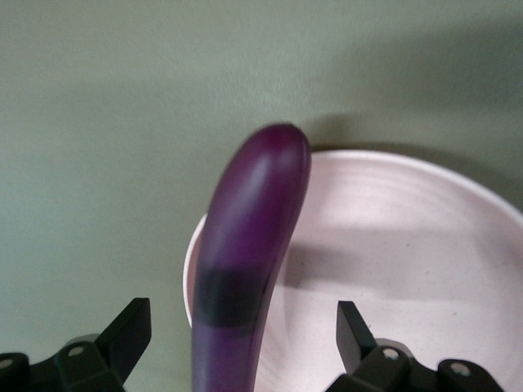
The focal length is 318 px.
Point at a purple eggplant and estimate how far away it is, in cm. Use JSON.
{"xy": [253, 221], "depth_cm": 11.6}
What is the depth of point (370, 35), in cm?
14.2
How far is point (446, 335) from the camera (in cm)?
17.3
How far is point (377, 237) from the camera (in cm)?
16.7
